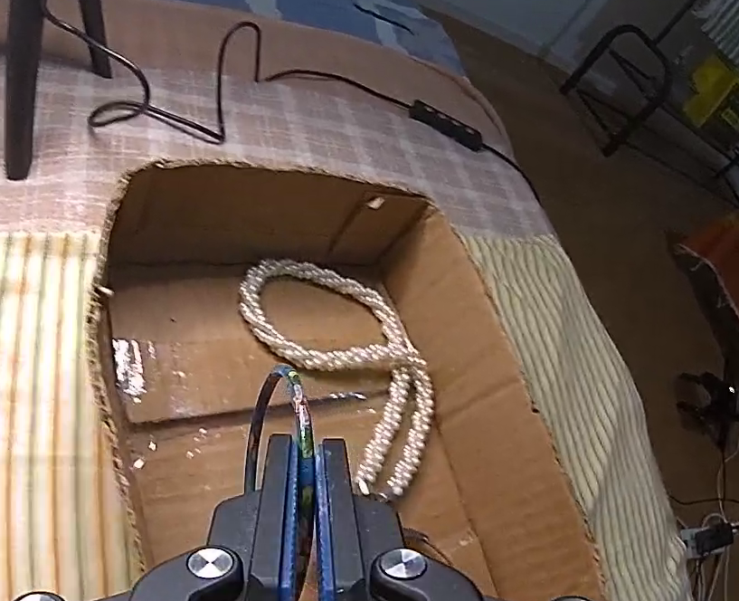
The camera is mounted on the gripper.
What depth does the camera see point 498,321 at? 26.2 cm.
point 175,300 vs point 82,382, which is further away Point 175,300.
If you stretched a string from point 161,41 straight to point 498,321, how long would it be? 31.2 cm.
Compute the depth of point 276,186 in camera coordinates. 24.8 cm.
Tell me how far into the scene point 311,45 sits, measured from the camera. 45.7 cm.
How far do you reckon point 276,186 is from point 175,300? 6.9 cm.
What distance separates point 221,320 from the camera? 25.1 cm.
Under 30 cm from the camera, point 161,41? Nope.
